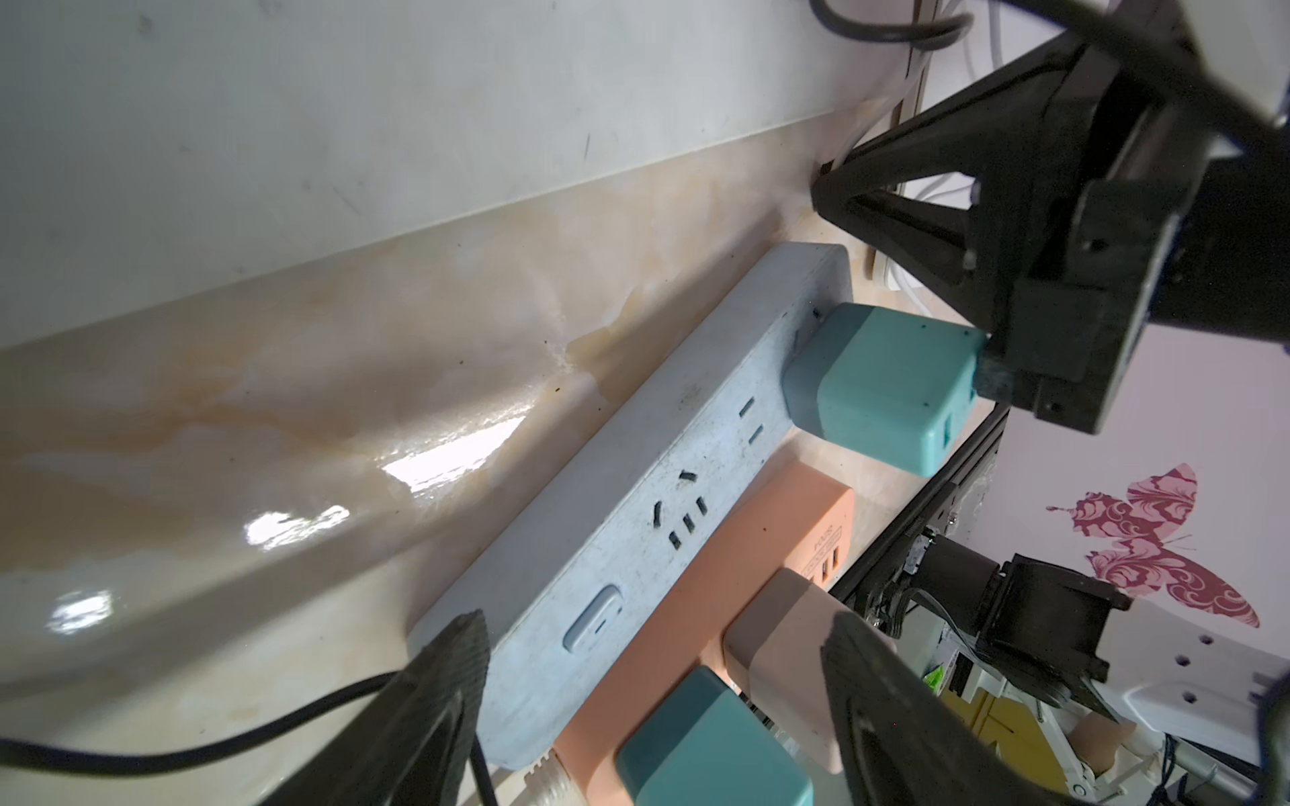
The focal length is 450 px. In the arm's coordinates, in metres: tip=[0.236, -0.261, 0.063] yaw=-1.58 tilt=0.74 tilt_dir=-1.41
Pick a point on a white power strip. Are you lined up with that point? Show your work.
White power strip: pixel (580, 569)
Where the gripper would land if lowered straight down: (585, 579)
Gap right in the picture ≈ -0.001 m
Gap up in the picture ≈ 0.004 m
Picture right, in the arm's axes = (cos(yaw), sin(yaw)) = (cos(-1.58), sin(-1.58)) = (-0.009, -1.000)
Picture up, in the arm's axes = (-sin(yaw), cos(yaw)) = (1.000, -0.009)
Move = gap right × picture right + gap up × picture up = -0.001 × (-0.009, -1.000) + 0.004 × (1.000, -0.009) = (0.004, 0.001) m
Target = tip + move = (0.236, -0.261) + (0.004, 0.001) = (0.240, -0.260) m
Distance to move = √(0.004² + 0.001²) = 0.004 m
Lined up (within 0.02 m)? 0.004 < 0.02, so yes
